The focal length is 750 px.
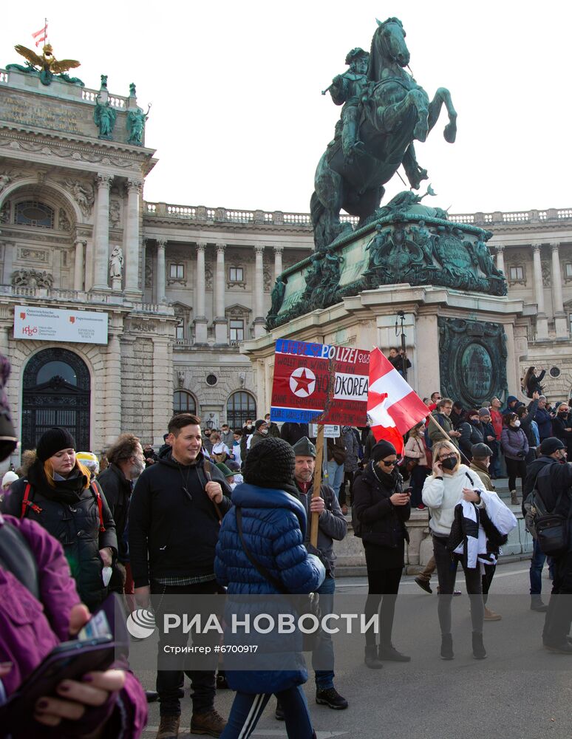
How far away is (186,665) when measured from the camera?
4438mm

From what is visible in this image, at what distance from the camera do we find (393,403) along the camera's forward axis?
26.4ft

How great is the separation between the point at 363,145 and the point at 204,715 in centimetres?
1025

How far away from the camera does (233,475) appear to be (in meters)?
9.41

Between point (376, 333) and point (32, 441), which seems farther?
point (32, 441)

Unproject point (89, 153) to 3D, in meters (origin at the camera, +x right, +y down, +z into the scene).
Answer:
(-12.45, -13.67, 47.69)

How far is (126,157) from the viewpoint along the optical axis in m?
48.8

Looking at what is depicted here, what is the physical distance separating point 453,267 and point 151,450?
6891mm

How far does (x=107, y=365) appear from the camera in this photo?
3912cm

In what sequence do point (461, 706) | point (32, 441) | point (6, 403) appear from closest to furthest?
point (6, 403) → point (461, 706) → point (32, 441)

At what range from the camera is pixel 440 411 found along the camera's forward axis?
10250 mm

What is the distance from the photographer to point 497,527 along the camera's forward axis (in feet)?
19.5

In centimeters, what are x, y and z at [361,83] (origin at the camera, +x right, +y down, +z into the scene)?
(127, -483, 1276)

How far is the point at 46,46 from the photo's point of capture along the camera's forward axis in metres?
49.4

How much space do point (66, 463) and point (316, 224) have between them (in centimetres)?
992

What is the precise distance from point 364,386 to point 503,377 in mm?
6372

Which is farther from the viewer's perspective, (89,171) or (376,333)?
(89,171)

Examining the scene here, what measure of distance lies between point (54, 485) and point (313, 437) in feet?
23.9

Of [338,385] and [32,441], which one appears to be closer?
[338,385]

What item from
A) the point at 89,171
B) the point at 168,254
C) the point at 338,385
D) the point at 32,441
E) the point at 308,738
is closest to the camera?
the point at 308,738

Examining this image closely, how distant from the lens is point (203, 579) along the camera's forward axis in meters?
4.54

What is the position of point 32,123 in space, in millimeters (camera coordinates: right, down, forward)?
(-15609, -15154, 46375)

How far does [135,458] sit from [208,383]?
47.8 meters
